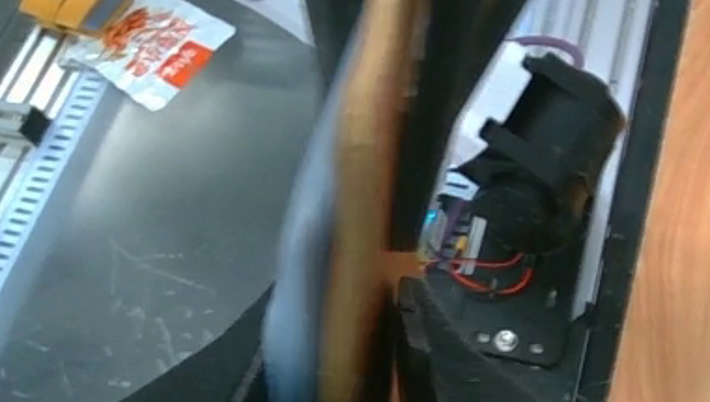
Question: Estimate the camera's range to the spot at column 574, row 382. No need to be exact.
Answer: 50 centimetres

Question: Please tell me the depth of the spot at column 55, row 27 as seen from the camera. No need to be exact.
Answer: 79 centimetres

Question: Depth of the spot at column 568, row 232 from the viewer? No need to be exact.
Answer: 48 centimetres

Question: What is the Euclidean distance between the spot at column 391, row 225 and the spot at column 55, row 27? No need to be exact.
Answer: 74 centimetres

